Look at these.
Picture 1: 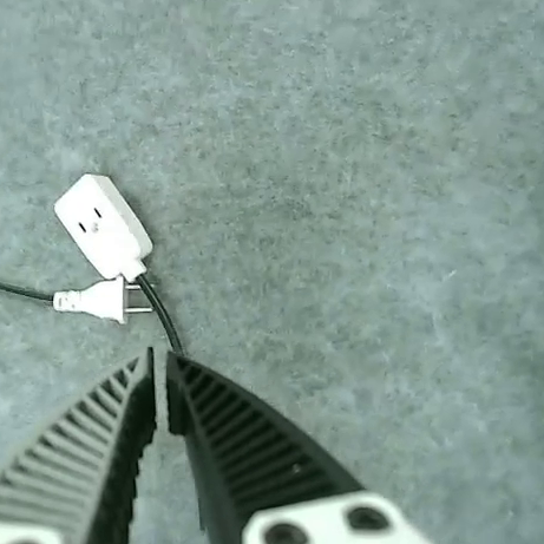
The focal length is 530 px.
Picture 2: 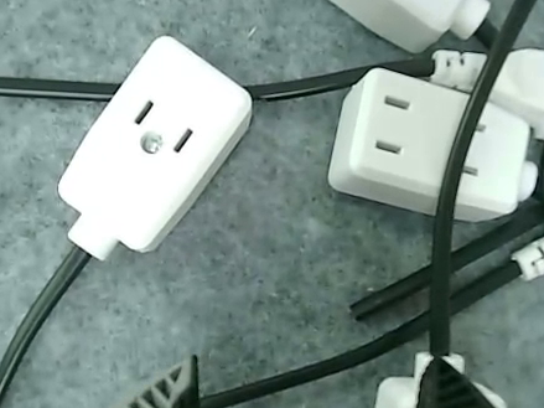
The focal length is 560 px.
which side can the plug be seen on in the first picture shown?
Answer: left
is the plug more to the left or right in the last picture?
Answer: left
